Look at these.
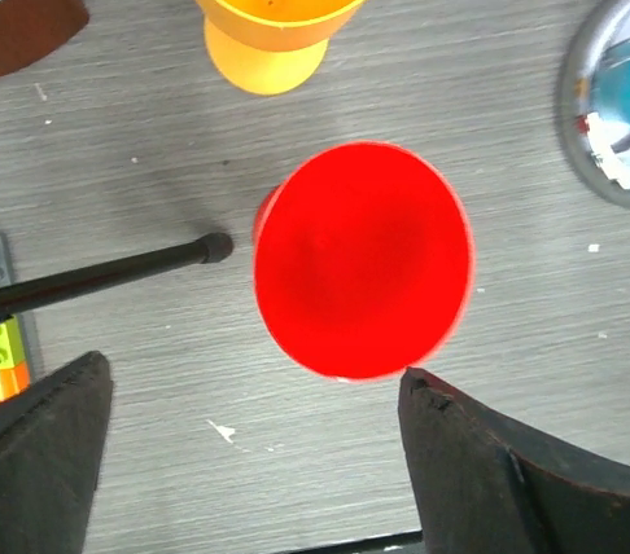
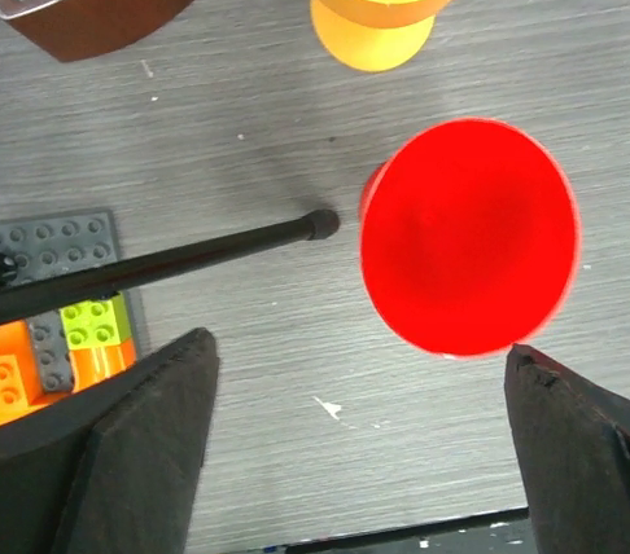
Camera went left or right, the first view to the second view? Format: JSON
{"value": "left"}
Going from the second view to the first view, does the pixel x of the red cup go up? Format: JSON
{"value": "no"}
